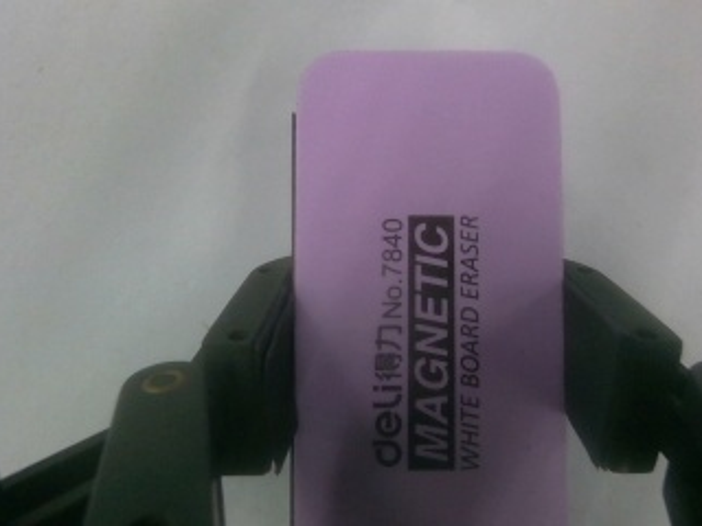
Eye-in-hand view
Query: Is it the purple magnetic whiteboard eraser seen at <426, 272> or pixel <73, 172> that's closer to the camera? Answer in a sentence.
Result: Measured from the camera, the closer of the purple magnetic whiteboard eraser seen at <426, 272> and pixel <73, 172> is the purple magnetic whiteboard eraser seen at <426, 272>.
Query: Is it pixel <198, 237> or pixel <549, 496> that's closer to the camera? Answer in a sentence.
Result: Measured from the camera, the closer of pixel <198, 237> and pixel <549, 496> is pixel <549, 496>.
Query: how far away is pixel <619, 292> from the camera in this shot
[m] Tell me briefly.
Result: Pixel <619, 292> lies at roughly 0.080 m from the camera.
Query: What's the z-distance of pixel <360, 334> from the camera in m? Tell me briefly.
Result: Pixel <360, 334> appears at a camera distance of 0.082 m.
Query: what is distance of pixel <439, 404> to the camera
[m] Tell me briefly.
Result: From the lens, pixel <439, 404> is about 0.081 m away.
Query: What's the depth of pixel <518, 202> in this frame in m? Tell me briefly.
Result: Pixel <518, 202> sits 0.081 m from the camera.
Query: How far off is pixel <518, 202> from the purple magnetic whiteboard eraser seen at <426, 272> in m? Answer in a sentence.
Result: distance from the purple magnetic whiteboard eraser seen at <426, 272> to pixel <518, 202> is roughly 0.020 m
